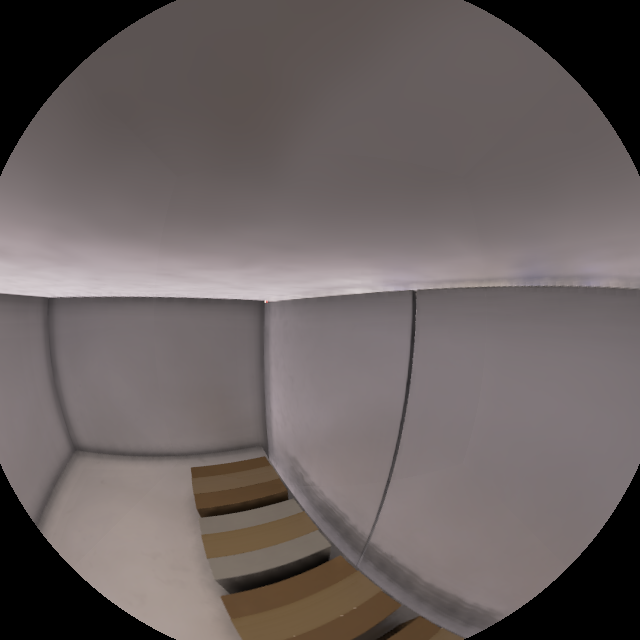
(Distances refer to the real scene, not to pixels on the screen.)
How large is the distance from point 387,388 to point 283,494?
0.848 feet

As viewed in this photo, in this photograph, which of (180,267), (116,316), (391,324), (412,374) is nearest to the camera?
(180,267)

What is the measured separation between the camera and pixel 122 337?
304 mm

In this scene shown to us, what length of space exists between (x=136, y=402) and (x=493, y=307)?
0.590 meters

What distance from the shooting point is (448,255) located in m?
0.074

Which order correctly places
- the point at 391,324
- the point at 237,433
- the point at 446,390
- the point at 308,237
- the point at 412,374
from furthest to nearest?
the point at 237,433, the point at 391,324, the point at 412,374, the point at 446,390, the point at 308,237

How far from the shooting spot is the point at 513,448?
77 millimetres

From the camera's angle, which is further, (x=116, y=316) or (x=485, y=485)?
(x=116, y=316)

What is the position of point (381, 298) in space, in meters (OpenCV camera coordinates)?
(0.057, -0.020, 0.189)

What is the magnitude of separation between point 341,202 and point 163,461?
59.0cm

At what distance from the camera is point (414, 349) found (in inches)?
6.22

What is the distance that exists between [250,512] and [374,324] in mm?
307

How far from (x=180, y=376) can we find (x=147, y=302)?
17.3 cm

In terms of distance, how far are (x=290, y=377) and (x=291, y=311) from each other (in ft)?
0.379

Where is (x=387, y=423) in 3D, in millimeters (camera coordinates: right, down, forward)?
(64, 98, 176)

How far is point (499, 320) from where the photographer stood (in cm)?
10.0

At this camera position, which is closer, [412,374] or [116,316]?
[412,374]

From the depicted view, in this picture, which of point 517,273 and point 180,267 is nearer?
point 517,273

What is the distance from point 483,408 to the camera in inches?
4.08

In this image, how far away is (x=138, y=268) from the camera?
0.318ft

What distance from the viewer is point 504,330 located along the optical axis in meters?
0.096

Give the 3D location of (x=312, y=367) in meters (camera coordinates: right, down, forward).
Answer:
(-0.011, 0.067, 0.295)

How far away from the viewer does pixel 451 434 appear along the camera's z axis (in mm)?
121
